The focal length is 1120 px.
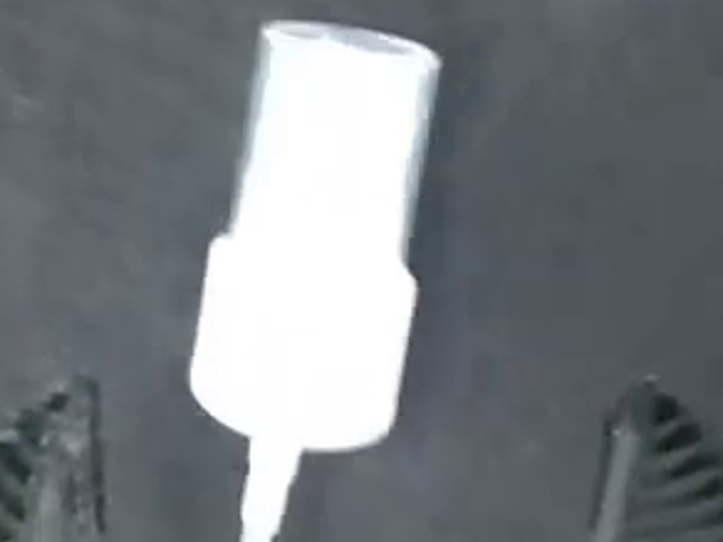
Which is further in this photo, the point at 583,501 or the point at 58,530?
the point at 583,501

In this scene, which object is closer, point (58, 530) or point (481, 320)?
point (58, 530)

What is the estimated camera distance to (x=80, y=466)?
0.390 ft

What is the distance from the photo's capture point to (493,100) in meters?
0.137

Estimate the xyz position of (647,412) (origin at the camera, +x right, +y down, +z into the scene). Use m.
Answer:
(0.029, 0.015, 0.121)

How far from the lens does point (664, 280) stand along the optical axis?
0.492ft

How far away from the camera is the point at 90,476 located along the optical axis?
0.121m

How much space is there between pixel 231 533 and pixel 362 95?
0.214ft

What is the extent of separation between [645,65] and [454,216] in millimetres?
28

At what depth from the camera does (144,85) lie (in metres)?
0.130

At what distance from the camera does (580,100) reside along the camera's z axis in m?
0.139

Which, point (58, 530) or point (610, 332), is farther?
point (610, 332)

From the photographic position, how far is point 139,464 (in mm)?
148

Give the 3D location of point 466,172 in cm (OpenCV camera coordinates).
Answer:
(1.3, -1.2, 14.0)

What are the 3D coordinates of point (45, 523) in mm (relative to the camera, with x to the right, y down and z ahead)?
(-31, 25, 107)

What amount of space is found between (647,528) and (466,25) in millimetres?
60

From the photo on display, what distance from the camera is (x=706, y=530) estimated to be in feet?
0.341

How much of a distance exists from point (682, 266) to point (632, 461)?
4.2 cm

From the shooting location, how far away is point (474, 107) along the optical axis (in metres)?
0.137
